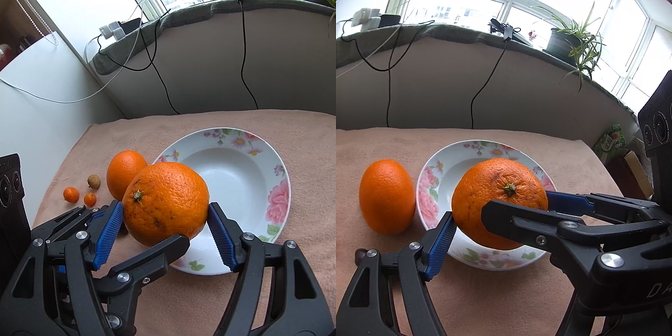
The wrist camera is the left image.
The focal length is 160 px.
what's the real distance point <131, 89> to point <103, 243>
Options: 327 millimeters | 513 millimeters | 805 millimeters | 1263 millimeters
Answer: 513 millimeters
does point <158, 151> sit closer to the lens than point <107, 264> does
Options: Yes | No
Answer: No
I want to know how far point <242, 214> is from the camera.
Options: 272 millimeters | 161 millimeters
Answer: 161 millimeters
Please report the distance between the lens and point <181, 146>.
Options: 887 millimeters | 223 millimeters | 445 millimeters
Answer: 223 millimeters
What's the straight distance from point <242, 214> over to point <107, 264>?
Options: 110 millimeters | 199 millimeters
Answer: 199 millimeters
